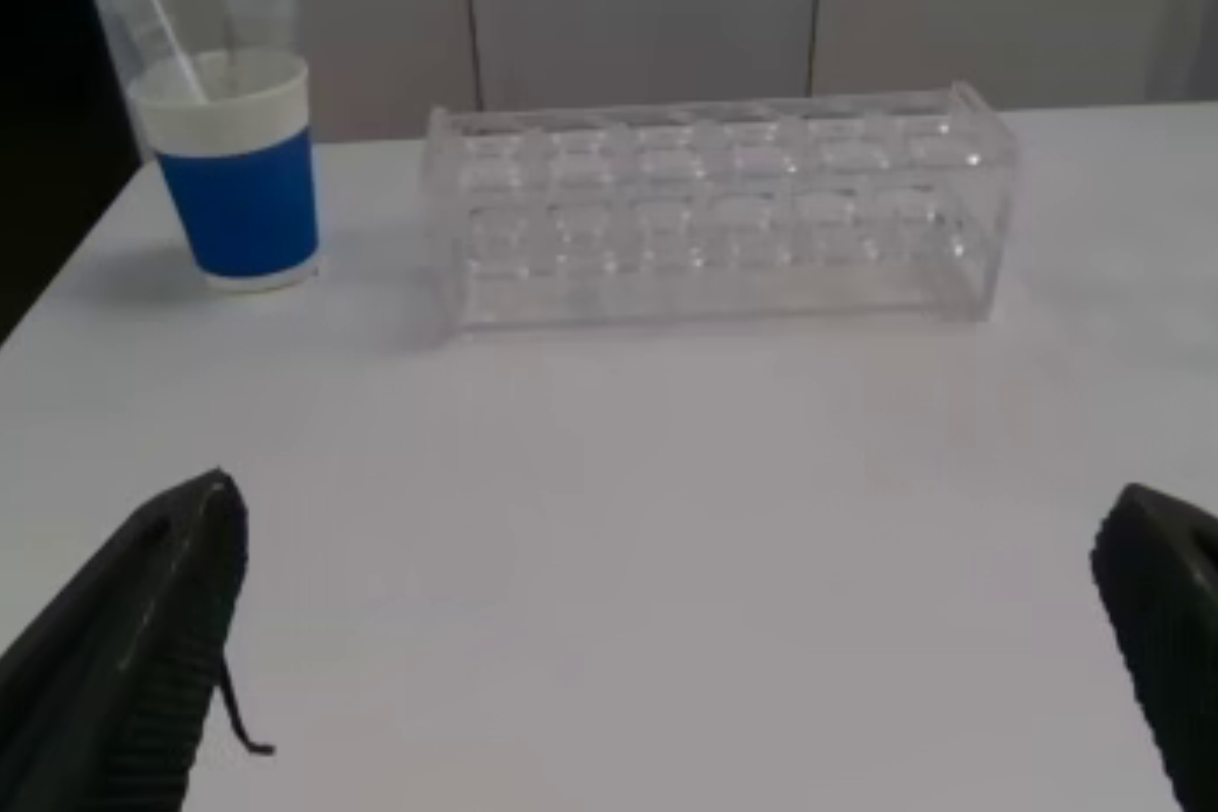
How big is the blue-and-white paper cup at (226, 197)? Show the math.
Physical size ≈ 10.4 cm
Edges: (217, 55), (232, 289)
Size in the image = √((232 - 217)² + (289 - 55)²) = 234 px
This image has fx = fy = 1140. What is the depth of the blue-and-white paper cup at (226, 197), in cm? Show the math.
Distance from the camera = focal length × physical size / size in the image = 1140 × 10.4 / 234 = 50.7 cm
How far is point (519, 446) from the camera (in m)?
0.429
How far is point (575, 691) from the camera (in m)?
0.335
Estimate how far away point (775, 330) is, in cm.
48.2
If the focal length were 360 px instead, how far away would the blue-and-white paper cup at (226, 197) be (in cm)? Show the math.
Distance from the camera = focal length × physical size / size in the image = 360 × 10.4 / 234 = 16.0 cm
